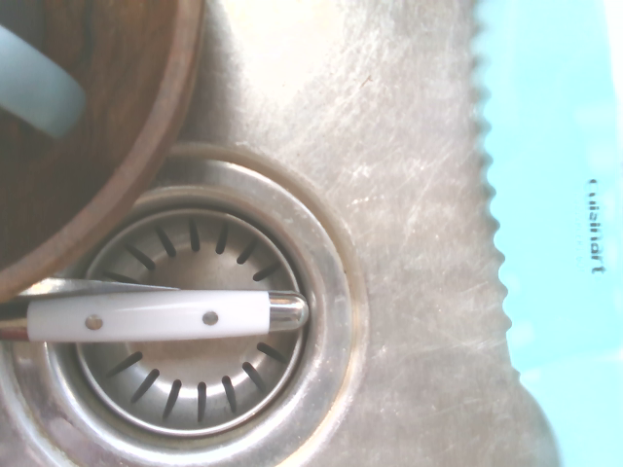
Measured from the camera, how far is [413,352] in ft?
0.662

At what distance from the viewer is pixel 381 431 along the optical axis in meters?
0.201

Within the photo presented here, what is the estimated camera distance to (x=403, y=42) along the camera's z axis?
0.665 feet

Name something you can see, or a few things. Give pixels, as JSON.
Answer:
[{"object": "drain", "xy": [200, 362]}, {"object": "knife", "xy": [561, 213]}]

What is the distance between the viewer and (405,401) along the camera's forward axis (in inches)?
7.93

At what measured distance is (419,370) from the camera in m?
0.202

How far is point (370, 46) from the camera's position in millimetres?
202

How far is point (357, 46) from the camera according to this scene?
202 mm
